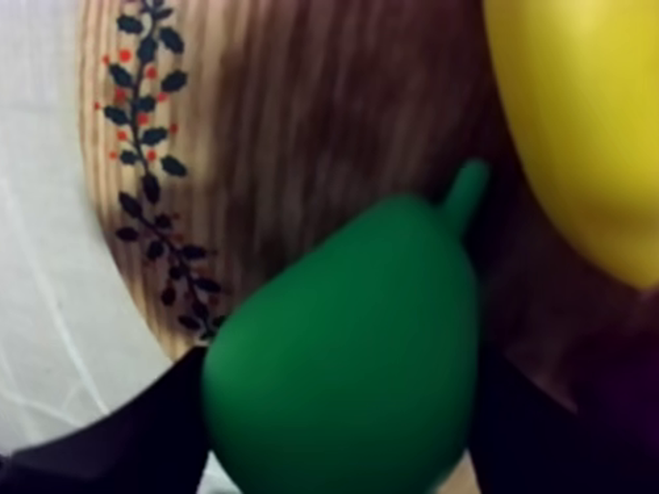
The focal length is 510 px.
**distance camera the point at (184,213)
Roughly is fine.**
14 centimeters

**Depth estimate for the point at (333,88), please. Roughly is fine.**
11 centimeters

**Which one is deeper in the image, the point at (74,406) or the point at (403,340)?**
The point at (74,406)

